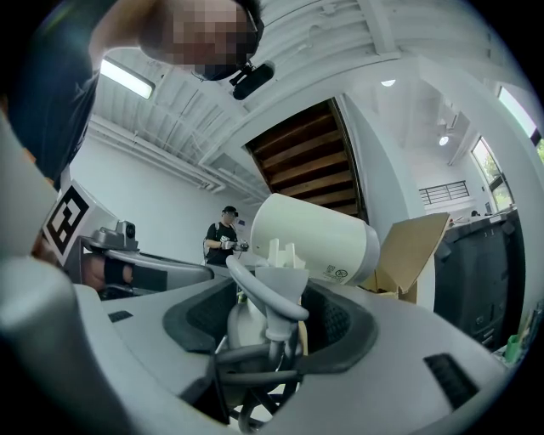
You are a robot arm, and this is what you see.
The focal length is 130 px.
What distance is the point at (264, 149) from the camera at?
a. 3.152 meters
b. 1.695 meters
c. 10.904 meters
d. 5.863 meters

b. 1.695 meters

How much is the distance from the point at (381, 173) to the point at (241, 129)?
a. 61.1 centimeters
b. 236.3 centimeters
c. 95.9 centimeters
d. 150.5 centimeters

d. 150.5 centimeters

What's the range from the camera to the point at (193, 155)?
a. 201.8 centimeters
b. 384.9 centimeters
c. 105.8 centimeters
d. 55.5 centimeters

a. 201.8 centimeters

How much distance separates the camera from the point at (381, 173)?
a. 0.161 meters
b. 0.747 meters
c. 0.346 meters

b. 0.747 meters

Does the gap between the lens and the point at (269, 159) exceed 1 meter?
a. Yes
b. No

a. Yes

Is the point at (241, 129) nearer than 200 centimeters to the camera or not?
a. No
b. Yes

b. Yes

